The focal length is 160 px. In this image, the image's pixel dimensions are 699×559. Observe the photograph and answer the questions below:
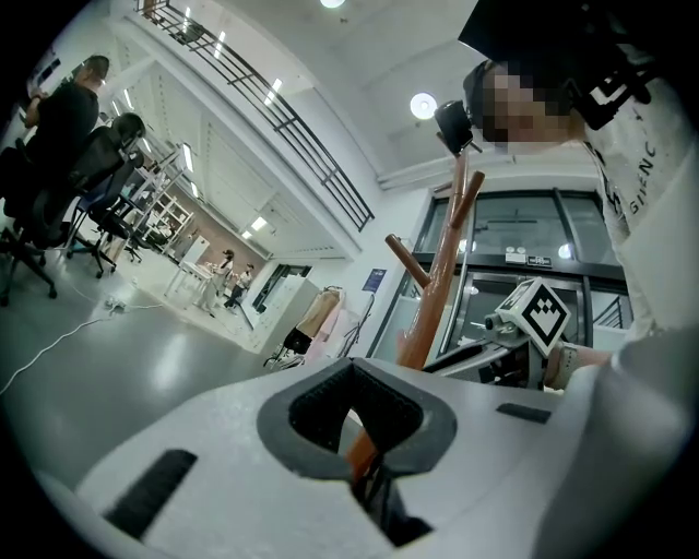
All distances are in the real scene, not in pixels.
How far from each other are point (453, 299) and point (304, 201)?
9.311 ft

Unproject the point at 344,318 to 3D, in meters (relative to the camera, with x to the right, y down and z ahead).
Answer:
(-0.072, 0.556, 2.228)

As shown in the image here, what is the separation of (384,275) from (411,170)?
2916 mm

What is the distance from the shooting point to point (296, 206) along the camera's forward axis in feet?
9.096

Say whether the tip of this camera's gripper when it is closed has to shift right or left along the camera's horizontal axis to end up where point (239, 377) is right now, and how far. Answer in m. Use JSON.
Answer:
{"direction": "left", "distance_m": 1.295}

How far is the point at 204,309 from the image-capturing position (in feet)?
10.754

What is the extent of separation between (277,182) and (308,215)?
77.5 centimetres

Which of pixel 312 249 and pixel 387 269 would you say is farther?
pixel 312 249

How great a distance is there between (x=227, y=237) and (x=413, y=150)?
742.9 centimetres

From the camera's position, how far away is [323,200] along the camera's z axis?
280.5 cm

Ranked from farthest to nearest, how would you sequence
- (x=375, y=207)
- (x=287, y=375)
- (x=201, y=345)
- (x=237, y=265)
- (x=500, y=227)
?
(x=237, y=265) > (x=375, y=207) > (x=500, y=227) > (x=201, y=345) > (x=287, y=375)

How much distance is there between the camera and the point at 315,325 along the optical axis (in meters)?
2.178

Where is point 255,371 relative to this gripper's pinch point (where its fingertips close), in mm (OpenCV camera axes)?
(-1308, 1238, 1795)

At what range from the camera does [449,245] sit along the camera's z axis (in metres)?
0.223

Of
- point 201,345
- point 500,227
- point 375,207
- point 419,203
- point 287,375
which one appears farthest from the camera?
point 375,207

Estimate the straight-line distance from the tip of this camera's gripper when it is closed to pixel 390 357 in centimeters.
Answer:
249.6

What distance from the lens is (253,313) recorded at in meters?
5.891

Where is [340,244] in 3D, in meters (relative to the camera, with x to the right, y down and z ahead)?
(-0.191, -0.679, 3.244)

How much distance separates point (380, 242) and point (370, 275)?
2.739ft

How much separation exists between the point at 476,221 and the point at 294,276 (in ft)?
13.266

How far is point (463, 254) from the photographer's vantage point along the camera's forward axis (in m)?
2.341

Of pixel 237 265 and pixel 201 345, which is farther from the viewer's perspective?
pixel 237 265

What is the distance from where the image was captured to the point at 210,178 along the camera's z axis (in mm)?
3421

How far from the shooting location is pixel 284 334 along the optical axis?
3027 millimetres

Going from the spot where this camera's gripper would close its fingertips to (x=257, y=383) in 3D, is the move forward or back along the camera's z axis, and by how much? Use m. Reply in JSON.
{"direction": "back", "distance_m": 0.029}

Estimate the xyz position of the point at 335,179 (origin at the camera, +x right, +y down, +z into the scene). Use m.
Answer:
(-0.304, -2.148, 3.279)

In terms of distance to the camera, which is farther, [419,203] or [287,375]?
[419,203]
